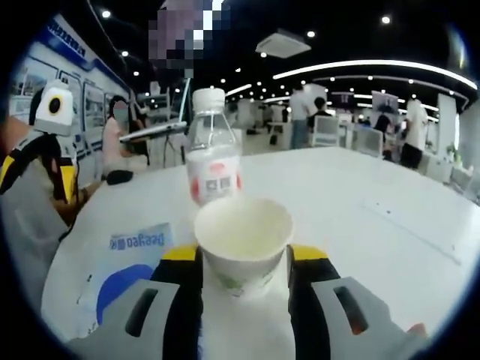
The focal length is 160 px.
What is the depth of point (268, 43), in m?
2.275
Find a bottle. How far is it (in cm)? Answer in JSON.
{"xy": [214, 149], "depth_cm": 14.3}
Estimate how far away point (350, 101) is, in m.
2.346
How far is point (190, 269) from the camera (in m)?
0.070
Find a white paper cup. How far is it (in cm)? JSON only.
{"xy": [244, 234], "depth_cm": 11.6}
